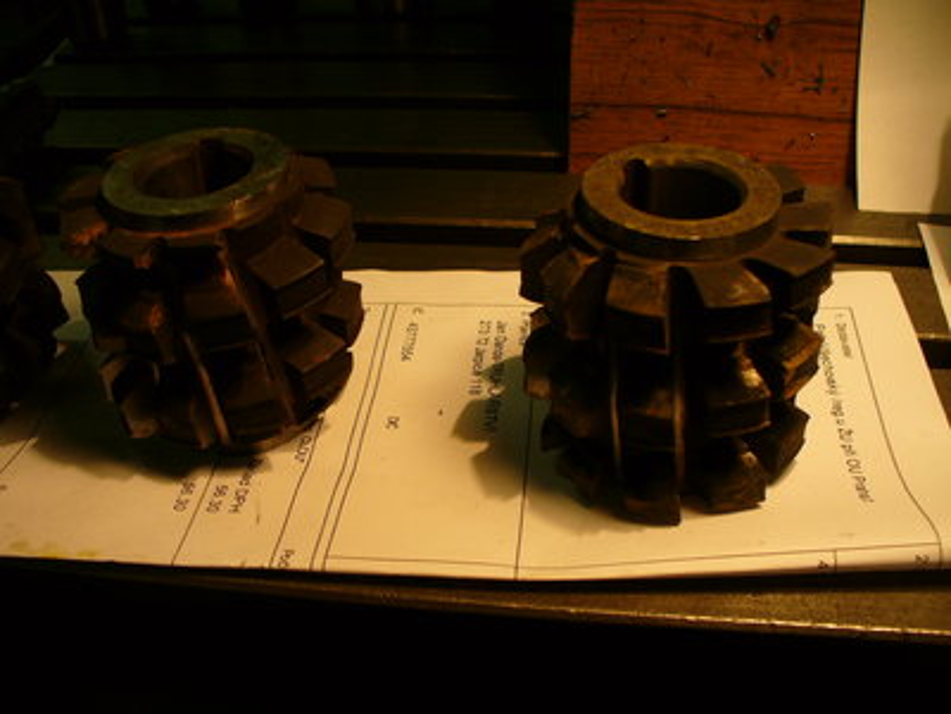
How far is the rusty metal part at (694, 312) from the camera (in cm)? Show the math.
Edges: (675, 144), (675, 525)
Actual span across the view: about 8.4 cm
Apparent span = 525 - 144 = 381 px
Focal length: about 1020 px
Depth = focal length * actual span / apparent span = 1020 * 8.4 / 381 = 22.5 cm
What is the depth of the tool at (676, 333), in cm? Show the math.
Edges: (676, 144), (676, 525)
Actual span across the view: about 8.4 cm
Apparent span = 525 - 144 = 381 px
Depth = focal length * actual span / apparent span = 1020 * 8.4 / 381 = 22.5 cm
